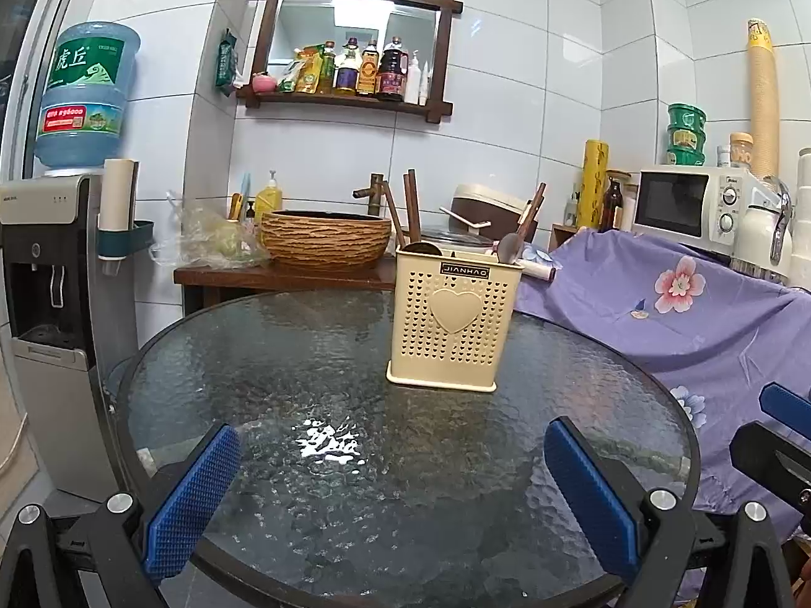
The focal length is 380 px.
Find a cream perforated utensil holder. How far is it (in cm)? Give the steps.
Position in the image: (452, 320)
Endpoints: (395, 314), (508, 325)
Size in pixels = √((508 − 395)² + (325 − 314)²) = 114 px
Real size ≈ 12.9 cm
Distance = focal length × real size / size in pixels = 380 × 12.9 / 114 = 43.0 cm
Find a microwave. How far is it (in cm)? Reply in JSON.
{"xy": [689, 203], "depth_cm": 82.9}
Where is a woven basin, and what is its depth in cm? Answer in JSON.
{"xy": [326, 237], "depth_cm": 94.7}
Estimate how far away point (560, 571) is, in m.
0.196
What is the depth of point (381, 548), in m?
0.218
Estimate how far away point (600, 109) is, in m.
1.327
